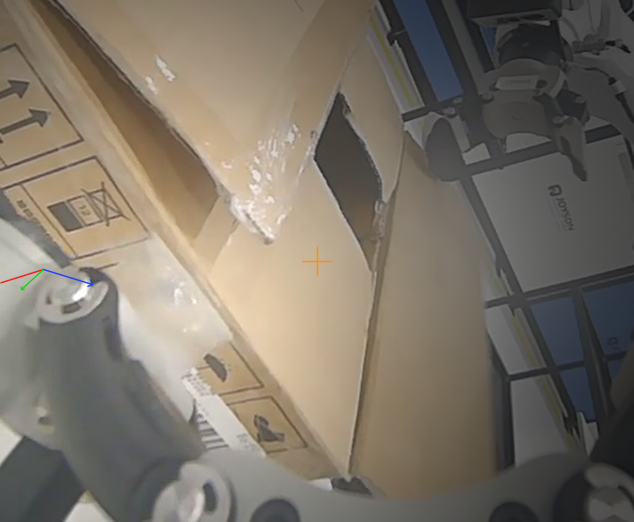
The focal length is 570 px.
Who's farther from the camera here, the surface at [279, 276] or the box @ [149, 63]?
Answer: surface at [279, 276]
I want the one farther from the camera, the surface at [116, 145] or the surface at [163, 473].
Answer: surface at [116, 145]
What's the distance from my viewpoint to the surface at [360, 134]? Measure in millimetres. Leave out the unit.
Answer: 367
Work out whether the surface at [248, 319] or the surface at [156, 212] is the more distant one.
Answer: surface at [248, 319]
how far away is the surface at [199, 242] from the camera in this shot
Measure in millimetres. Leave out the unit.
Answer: 201
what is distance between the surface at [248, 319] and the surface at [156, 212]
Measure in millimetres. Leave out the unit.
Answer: 54
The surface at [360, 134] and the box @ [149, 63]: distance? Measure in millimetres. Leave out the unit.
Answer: 211
